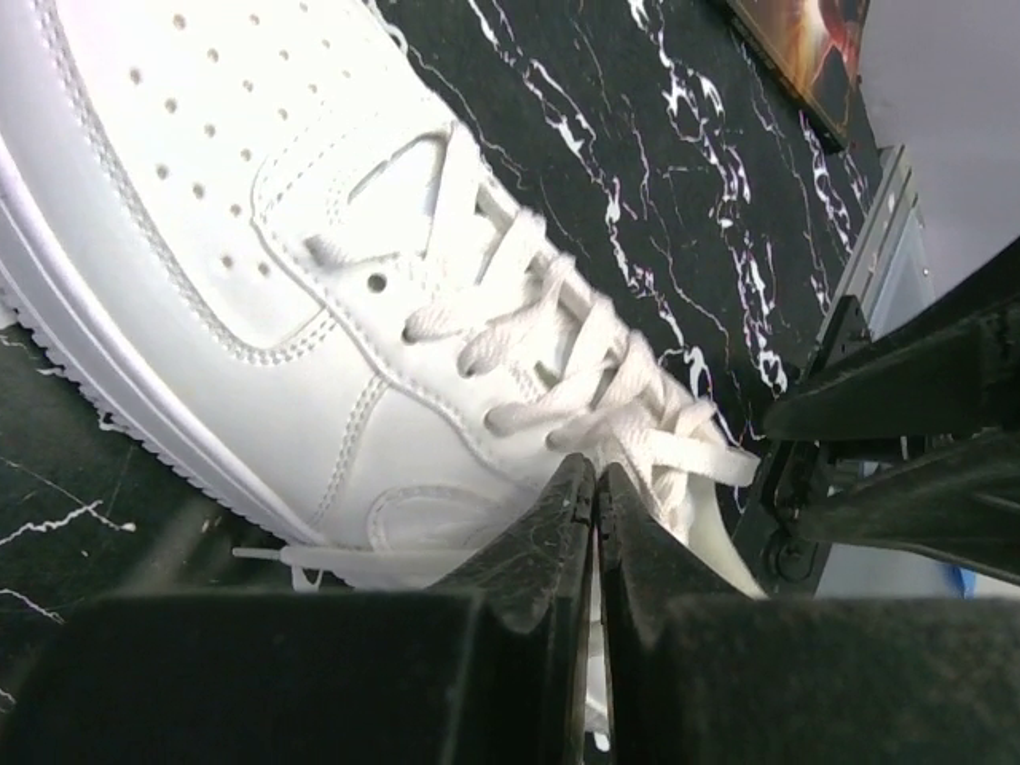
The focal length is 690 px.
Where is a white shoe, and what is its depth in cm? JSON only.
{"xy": [281, 274], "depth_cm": 13.9}
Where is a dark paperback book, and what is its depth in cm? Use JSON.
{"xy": [802, 32], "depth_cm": 44.7}
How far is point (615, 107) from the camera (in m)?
0.32
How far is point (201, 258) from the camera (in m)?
0.14
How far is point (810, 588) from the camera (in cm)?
48.9
